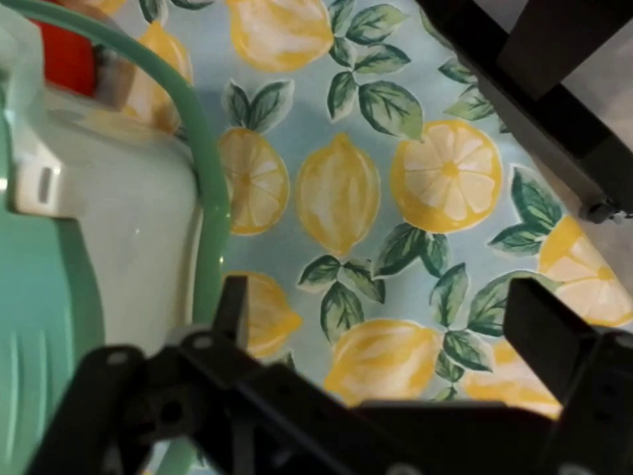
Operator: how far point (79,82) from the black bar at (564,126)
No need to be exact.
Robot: 78 cm
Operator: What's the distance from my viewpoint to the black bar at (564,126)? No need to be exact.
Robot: 85 cm
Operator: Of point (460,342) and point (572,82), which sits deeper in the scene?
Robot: point (572,82)
